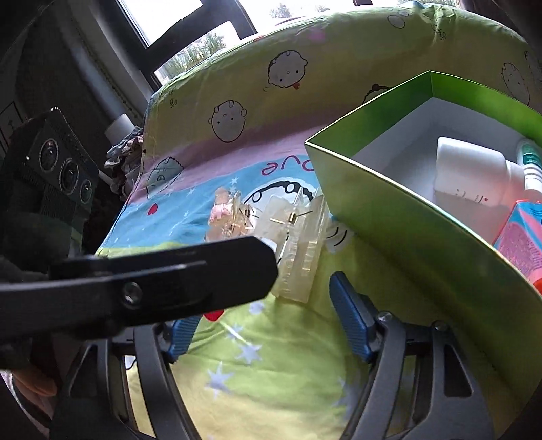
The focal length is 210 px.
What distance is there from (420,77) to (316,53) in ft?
0.619

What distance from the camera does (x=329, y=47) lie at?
0.239m

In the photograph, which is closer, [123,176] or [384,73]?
[384,73]

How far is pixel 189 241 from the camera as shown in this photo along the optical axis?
230 millimetres

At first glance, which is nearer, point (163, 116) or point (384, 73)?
point (384, 73)

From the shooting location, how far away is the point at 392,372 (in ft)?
0.149

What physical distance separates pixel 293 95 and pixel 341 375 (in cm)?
36.3

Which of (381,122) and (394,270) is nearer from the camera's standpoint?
(394,270)

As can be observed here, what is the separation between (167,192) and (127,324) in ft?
1.201

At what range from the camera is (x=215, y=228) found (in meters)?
0.175

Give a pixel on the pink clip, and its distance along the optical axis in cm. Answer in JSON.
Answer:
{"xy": [223, 213], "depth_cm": 18.3}

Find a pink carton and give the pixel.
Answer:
(522, 237)

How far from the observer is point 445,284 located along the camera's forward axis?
74 mm

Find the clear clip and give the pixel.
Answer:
(298, 244)

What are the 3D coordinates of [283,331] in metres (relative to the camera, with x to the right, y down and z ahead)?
(0.007, 0.073, 0.124)

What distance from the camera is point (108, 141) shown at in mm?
838

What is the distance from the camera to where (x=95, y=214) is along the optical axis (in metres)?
1.617

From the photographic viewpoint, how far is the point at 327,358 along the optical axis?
101 mm

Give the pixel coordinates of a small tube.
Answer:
(528, 152)

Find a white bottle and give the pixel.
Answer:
(474,176)

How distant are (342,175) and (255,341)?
12.1cm

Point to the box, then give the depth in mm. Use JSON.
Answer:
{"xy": [406, 216], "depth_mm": 79}

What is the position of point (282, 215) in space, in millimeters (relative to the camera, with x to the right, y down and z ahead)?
(7, -4, 135)
